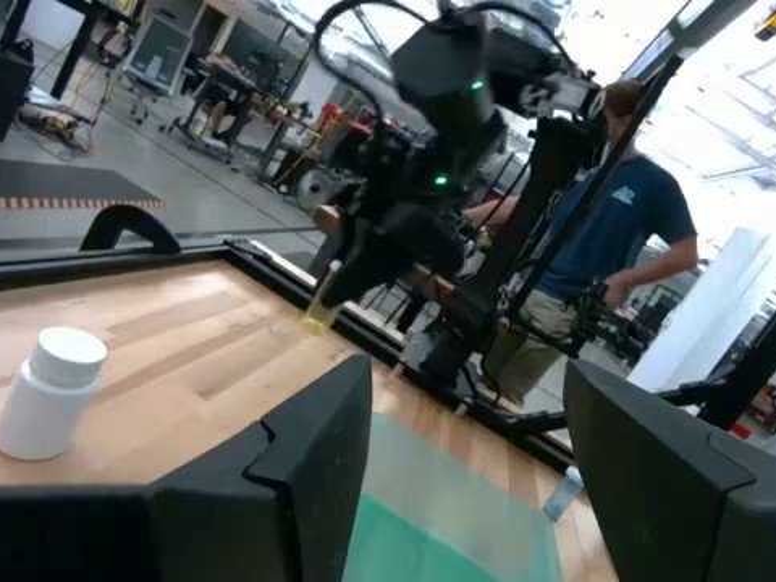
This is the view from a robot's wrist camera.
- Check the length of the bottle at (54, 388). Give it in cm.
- about 8.1 cm
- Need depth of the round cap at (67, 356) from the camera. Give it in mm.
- about 294 mm
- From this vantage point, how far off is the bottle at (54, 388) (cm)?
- about 29.6 cm
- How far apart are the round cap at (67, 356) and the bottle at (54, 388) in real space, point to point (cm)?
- about 2.0 cm
